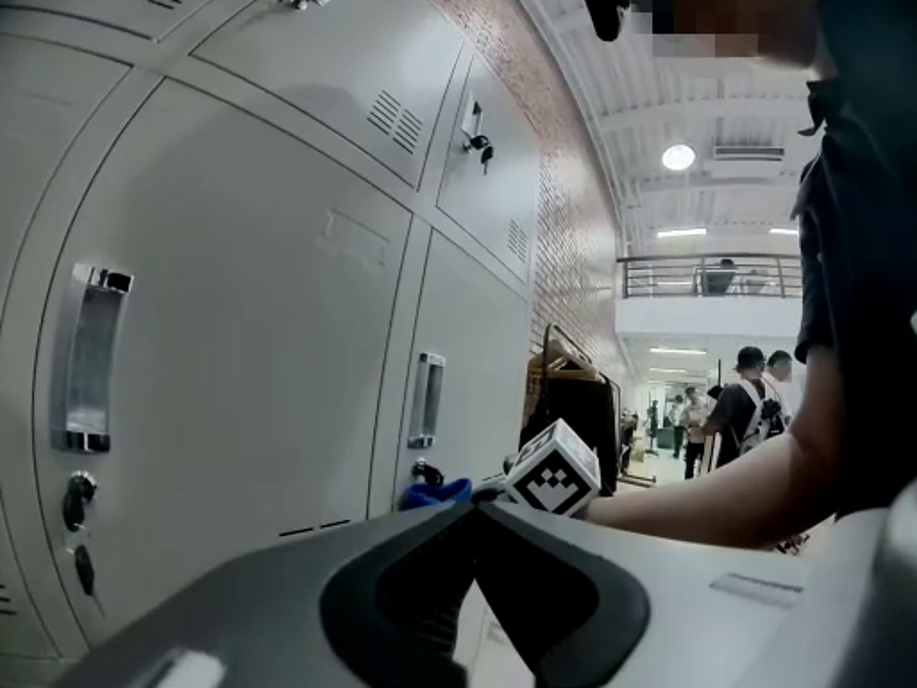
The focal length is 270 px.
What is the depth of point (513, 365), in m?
0.47
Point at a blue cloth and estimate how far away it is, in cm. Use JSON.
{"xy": [419, 495], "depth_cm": 26.9}
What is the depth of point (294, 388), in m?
0.18
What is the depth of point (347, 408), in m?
0.22
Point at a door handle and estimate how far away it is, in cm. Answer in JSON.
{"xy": [429, 365], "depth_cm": 30.0}
